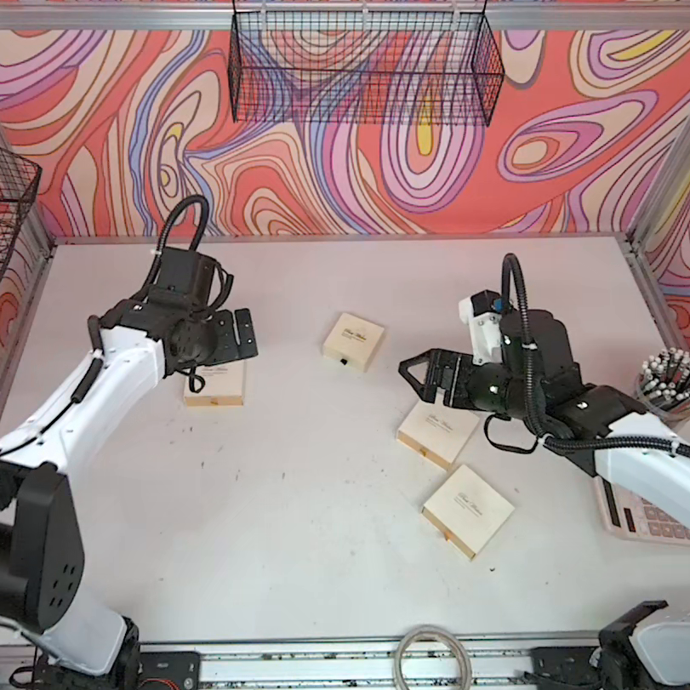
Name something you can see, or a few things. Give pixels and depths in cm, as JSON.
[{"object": "cream jewelry box front", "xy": [466, 509], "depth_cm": 85.3}, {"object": "small cream jewelry box", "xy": [351, 341], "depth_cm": 102.8}, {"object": "coiled clear cable", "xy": [429, 628], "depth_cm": 77.9}]
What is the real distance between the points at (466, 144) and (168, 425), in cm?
70.2
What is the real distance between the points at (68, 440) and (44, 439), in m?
0.017
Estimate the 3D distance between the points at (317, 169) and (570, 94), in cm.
44.7
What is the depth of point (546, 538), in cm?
86.3
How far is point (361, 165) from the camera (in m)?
1.141
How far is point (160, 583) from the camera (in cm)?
82.7
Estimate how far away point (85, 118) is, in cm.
105.5
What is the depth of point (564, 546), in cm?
85.2
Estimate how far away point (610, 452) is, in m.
0.569
